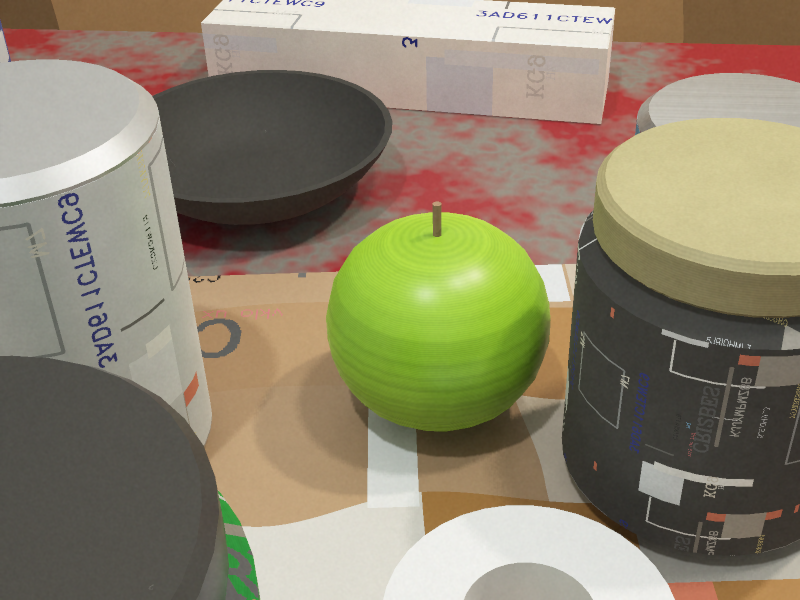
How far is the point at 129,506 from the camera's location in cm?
14.3

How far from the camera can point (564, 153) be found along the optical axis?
0.466 metres

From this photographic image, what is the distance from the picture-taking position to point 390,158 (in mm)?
466

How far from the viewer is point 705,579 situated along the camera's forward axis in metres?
0.279

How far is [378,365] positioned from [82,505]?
15.6cm

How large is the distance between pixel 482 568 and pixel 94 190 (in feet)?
0.422

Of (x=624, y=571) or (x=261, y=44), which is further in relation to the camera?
(x=261, y=44)

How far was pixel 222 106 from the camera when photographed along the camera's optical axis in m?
0.474

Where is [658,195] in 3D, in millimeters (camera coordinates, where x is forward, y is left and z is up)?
(253, -61, 25)

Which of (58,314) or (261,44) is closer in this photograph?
(58,314)

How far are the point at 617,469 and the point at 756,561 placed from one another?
1.81 inches

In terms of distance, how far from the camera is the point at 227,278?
1.298 ft

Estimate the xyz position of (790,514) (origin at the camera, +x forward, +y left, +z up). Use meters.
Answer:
(0.272, -0.099, -0.054)

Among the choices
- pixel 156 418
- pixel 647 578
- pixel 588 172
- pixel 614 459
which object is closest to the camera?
pixel 156 418

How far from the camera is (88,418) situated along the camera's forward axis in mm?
158

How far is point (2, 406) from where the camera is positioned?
160mm

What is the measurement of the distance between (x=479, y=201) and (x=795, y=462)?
0.666 ft
